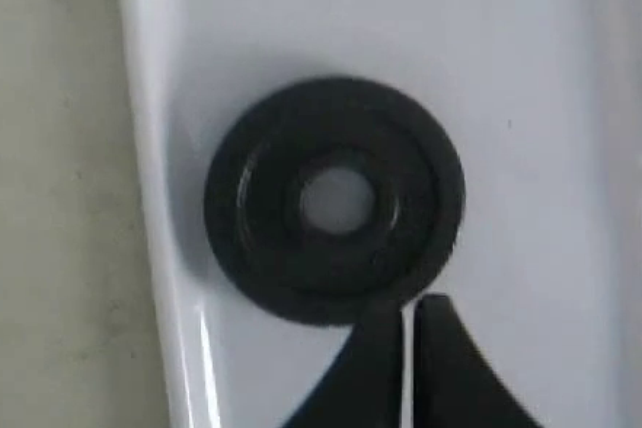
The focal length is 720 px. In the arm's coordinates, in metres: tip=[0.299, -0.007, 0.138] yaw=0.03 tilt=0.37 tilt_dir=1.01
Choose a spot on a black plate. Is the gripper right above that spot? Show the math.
Black plate: pixel (332, 200)
Spot straight below the gripper: (329, 219)
Error right in the image ~ 0.001 m
Error up in the image ~ 0.007 m
Image right, in the arm's axes = (cos(yaw), sin(yaw)) = (cos(0.03), sin(0.03)) = (1.000, 0.030)
Image up, in the arm's axes = (-sin(yaw), cos(yaw)) = (-0.030, 1.000)
Move = error right * image right + error up * image up = 0.001 * (1.000, 0.030) + 0.007 * (-0.030, 1.000) = (0.001, 0.007) m
New position = tip + move = (0.299, -0.007) + (0.001, 0.007) = (0.300, 0.000) m
Length of the move = sqrt(0.001**2 + 0.007**2) = 0.007 m
Lined up (within 0.02 m)? 0.007 < 0.02, so yes
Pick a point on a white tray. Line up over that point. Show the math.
White tray: pixel (568, 125)
Spot straight below the gripper: (329, 219)
Error right in the image ~ 0.093 m
Error up in the image ~ 0.035 m
Image right, in the arm's axes = (cos(yaw), sin(yaw)) = (cos(0.03), sin(0.03)) = (1.000, 0.030)
Image up, in the arm's axes = (-sin(yaw), cos(yaw)) = (-0.030, 1.000)
Move = error right * image right + error up * image up = 0.093 * (1.000, 0.030) + 0.035 * (-0.030, 1.000) = (0.092, 0.038) m
New position = tip + move = (0.299, -0.007) + (0.092, 0.038) = (0.391, 0.031) m
Length of the move = sqrt(0.092**2 + 0.038**2) = 0.100 m
Lined up before moving (within 0.02 m)? 0.100 >= 0.02, so no
